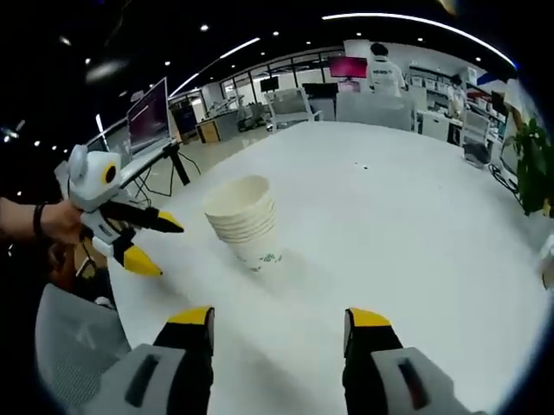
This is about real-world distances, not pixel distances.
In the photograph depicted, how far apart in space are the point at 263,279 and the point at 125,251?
17.9 centimetres

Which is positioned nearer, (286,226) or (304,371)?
(304,371)

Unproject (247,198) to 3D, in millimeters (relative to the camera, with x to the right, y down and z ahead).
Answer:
(-36, -27, 209)

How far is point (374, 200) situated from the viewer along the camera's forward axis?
312 millimetres

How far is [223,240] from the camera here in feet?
0.596

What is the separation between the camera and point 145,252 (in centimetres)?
33.1

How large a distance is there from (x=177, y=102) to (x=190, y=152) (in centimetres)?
215.8

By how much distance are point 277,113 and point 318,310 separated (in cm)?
200.8

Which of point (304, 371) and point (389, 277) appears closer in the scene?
point (304, 371)

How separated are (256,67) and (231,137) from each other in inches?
101.37

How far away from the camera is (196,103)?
465.9 cm

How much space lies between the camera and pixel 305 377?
0.128 m

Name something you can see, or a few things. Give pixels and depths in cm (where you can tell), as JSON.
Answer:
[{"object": "plant", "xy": [535, 164]}, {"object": "table", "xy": [415, 226], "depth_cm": 24.0}]

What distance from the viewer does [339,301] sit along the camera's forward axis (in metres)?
0.187

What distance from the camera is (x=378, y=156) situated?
0.464m

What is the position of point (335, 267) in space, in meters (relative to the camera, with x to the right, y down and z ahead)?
(0.075, 0.060, 0.224)

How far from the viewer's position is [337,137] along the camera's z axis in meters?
0.654

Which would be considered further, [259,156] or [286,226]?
[259,156]
